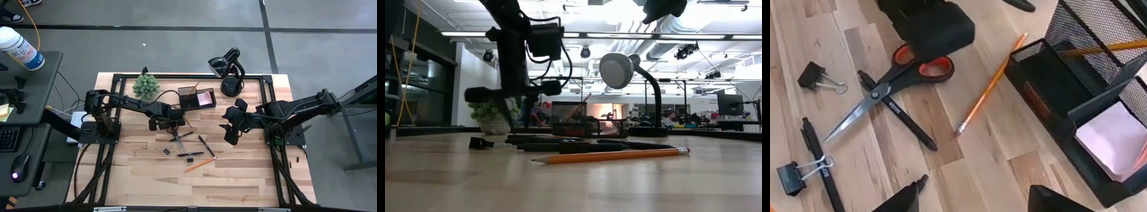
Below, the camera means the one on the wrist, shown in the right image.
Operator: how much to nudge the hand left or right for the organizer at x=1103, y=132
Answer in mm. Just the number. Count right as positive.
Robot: 163
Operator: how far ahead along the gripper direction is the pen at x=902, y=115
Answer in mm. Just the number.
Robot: 270
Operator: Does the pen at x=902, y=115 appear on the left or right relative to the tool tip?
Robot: left
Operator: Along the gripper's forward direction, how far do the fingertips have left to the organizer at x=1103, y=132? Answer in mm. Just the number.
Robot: 251
